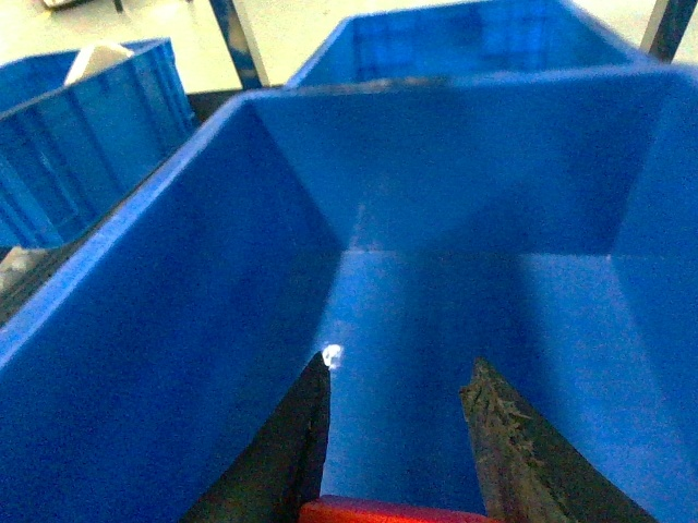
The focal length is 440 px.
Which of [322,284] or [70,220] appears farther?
[70,220]

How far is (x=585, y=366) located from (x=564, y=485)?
0.304 m

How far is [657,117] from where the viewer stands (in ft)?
1.047

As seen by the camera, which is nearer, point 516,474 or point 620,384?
point 516,474

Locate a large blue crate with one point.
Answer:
(165, 326)

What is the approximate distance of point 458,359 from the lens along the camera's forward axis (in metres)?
0.350

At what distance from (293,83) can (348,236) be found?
0.567 feet

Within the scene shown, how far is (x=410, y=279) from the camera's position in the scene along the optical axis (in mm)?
421

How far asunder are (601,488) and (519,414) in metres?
0.017

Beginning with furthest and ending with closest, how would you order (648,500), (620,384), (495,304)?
(495,304), (620,384), (648,500)

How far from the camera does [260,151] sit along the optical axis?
0.391 meters

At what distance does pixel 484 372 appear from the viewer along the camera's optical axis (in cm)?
8.9

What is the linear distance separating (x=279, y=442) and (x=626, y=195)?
0.391 meters

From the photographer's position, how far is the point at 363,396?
0.336 meters

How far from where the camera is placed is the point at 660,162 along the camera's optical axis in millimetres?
316

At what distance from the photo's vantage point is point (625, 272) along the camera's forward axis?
0.366 metres

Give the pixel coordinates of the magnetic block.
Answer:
[393,509]

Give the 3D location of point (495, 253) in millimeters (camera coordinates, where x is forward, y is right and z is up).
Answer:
(429, 135, 19)

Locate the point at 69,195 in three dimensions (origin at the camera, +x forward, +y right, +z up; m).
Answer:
(0.564, -0.375, 0.100)
